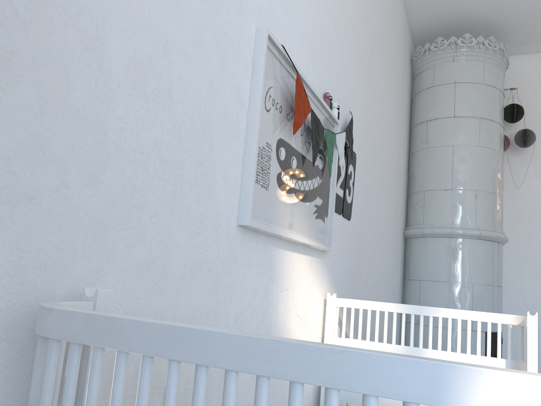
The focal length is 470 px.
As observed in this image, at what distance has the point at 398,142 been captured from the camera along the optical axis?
131 inches

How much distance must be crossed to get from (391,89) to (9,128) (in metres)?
2.75

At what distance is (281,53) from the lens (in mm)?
1247

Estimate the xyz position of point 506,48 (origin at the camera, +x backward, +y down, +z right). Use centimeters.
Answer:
(-362, -122, 182)

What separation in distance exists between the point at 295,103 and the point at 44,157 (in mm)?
807

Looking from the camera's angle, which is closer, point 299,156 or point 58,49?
point 58,49

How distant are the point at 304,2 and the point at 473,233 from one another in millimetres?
2369

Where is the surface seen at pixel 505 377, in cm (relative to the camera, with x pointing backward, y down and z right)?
(-33, 12, 16)

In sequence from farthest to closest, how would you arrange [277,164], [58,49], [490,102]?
1. [490,102]
2. [277,164]
3. [58,49]

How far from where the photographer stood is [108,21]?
70 centimetres

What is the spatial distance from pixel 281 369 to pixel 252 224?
705mm

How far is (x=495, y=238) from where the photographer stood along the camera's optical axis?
3.31 meters

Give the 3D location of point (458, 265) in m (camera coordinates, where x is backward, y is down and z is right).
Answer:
(-3.28, 0.41, 1.32)

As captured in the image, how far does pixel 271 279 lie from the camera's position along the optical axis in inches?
50.2

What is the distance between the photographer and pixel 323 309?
172cm

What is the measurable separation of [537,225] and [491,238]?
2.32ft

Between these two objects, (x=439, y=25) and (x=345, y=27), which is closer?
(x=345, y=27)

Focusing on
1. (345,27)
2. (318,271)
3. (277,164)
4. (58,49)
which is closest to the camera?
(58,49)

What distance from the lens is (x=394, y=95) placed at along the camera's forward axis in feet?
10.3

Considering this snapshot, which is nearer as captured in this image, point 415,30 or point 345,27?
point 345,27

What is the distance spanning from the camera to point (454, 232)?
10.8ft

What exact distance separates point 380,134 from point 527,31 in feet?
6.31

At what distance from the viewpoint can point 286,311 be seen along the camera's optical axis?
4.53ft
